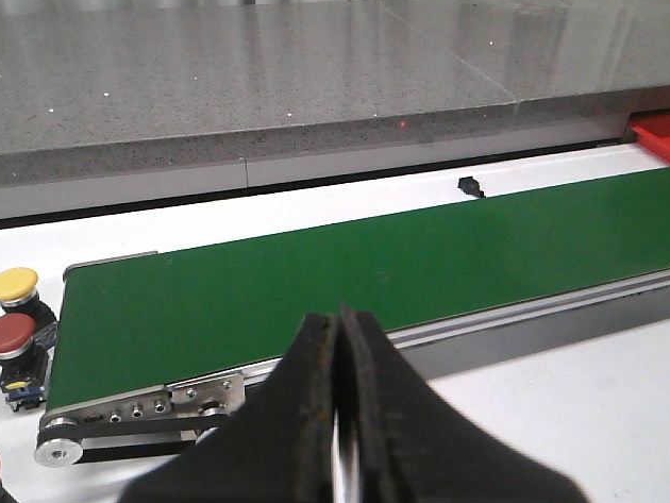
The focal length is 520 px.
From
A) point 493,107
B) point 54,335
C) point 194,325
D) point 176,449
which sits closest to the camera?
point 176,449

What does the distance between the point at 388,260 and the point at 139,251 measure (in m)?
0.29

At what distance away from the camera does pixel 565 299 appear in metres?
0.45

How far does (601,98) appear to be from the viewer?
0.73m

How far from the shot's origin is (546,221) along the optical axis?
1.712 feet

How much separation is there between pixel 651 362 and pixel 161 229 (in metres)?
0.53

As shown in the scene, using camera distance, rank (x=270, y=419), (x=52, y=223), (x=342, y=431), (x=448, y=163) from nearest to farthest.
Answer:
(x=270, y=419) → (x=342, y=431) → (x=52, y=223) → (x=448, y=163)

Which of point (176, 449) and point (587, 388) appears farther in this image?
point (587, 388)

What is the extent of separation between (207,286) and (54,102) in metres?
0.41

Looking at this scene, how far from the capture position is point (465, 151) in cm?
74.2

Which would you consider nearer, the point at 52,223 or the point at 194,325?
the point at 194,325

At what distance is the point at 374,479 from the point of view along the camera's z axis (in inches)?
2.70

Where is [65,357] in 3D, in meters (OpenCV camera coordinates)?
(-0.195, 0.077, 0.384)

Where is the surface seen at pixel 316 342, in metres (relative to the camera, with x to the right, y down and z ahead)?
(-0.004, 0.018, 0.103)

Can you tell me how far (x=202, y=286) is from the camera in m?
0.45

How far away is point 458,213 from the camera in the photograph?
0.53 metres

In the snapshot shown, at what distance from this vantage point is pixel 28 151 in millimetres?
572

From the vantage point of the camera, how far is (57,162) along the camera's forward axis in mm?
590

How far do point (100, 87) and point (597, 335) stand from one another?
687mm

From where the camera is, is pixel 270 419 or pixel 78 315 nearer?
pixel 270 419

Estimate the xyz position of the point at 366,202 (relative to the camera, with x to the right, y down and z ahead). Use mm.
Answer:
(41, -63, 673)

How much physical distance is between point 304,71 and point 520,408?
566 millimetres

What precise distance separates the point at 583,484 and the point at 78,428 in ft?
1.15
